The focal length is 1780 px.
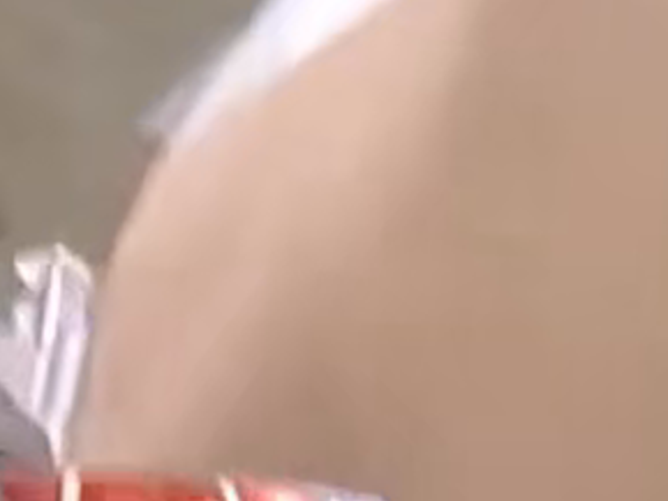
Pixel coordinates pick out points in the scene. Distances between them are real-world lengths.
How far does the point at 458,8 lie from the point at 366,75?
0.03m

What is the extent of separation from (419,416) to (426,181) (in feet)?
0.18

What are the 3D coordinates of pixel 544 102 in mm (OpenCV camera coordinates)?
(51, -36, 431)

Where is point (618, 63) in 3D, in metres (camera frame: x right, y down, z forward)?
(0.069, -0.046, 0.435)

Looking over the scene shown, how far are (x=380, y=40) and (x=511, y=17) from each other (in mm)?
36

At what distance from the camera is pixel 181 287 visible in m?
0.42

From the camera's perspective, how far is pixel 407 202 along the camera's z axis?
42.5 centimetres

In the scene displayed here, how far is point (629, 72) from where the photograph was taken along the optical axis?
0.43 metres

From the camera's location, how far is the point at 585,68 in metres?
0.43

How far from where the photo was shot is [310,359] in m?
0.42

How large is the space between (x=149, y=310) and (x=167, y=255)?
0.01m

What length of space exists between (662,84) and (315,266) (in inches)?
3.79

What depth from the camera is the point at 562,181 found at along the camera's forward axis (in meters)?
0.43

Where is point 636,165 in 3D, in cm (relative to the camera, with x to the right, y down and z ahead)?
(7.3, -2.1, 42.9)

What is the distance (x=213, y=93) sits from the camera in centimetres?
41.7

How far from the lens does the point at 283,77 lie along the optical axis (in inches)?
16.44

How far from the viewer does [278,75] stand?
1.370ft
